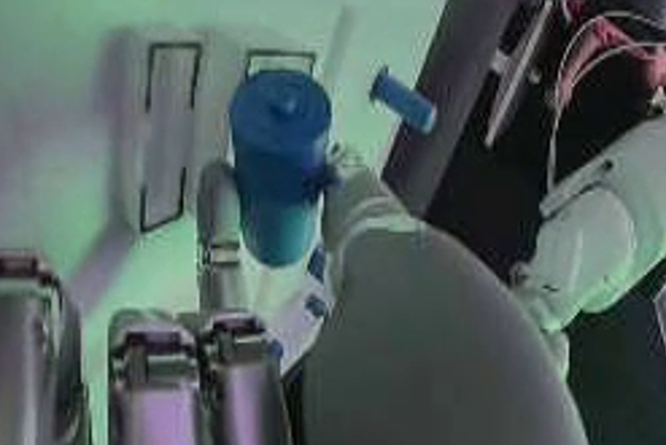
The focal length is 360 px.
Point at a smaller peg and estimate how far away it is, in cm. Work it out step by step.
Position in the image: (403, 106)
Edges: (373, 79), (433, 124)
Span in pixels = √((433 − 373)² + (124 − 79)²) = 75 px
Real span ≈ 4.4 cm
Distance = focal length × real span / span in pixels = 360 × 4.4 / 75 = 21.1 cm
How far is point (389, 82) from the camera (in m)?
0.209
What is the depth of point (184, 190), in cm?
13.0
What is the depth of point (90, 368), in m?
0.146
